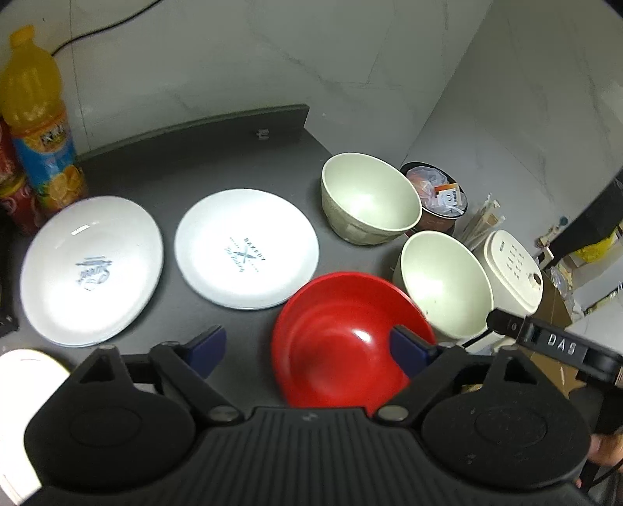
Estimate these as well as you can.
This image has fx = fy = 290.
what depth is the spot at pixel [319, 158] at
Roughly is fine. 50 centimeters
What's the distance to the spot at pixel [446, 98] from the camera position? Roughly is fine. 75 centimeters
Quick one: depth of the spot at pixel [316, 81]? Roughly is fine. 48 centimeters
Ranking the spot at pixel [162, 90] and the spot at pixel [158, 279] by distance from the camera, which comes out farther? the spot at pixel [162, 90]
